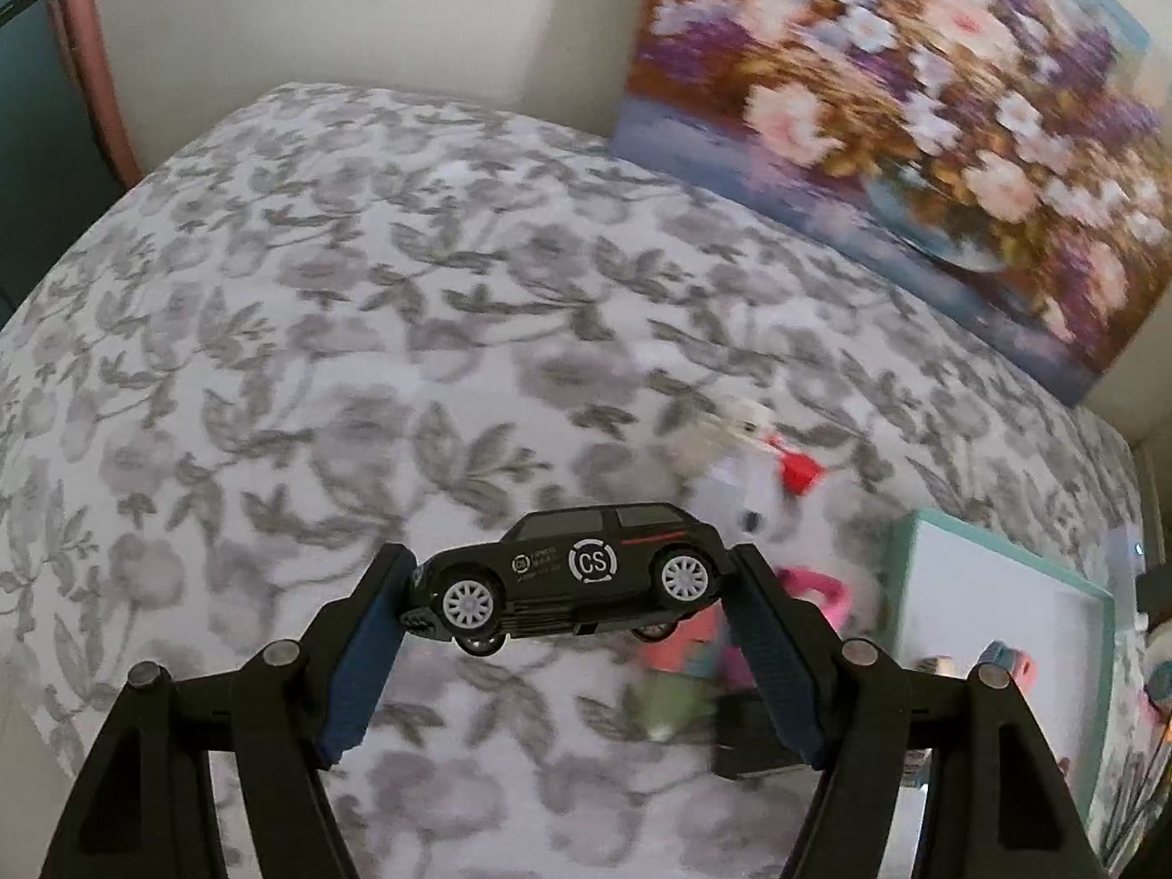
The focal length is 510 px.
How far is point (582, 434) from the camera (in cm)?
29.4
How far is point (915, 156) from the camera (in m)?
0.316
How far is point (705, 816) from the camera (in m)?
0.190
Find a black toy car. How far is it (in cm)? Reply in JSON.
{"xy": [573, 582], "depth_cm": 9.6}
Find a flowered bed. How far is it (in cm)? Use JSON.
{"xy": [277, 313], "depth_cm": 31.8}
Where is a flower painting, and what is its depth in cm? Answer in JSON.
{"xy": [923, 98], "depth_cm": 27.8}
